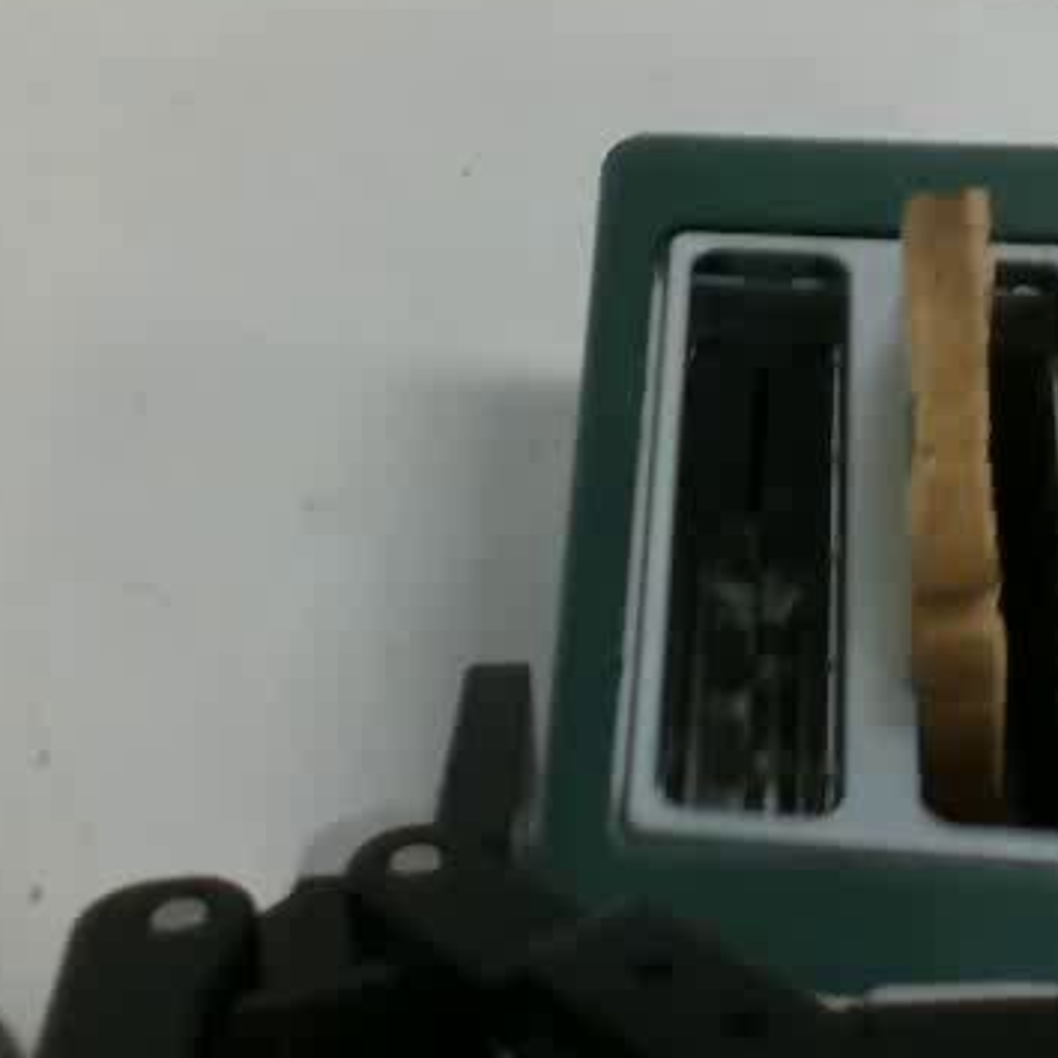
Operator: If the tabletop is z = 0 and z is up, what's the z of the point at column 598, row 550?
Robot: 160 mm.
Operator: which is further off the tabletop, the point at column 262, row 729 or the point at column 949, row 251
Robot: The point at column 949, row 251.
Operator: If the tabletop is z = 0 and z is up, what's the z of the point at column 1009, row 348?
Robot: 143 mm.
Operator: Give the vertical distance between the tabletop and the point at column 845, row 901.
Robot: 163 mm.
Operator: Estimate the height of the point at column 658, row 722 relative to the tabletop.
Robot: 162 mm.
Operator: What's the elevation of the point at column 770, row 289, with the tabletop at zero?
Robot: 150 mm.
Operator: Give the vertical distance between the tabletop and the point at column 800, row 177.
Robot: 159 mm.
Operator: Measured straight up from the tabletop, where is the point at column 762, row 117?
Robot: 0 mm.
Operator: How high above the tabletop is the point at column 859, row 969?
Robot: 163 mm.
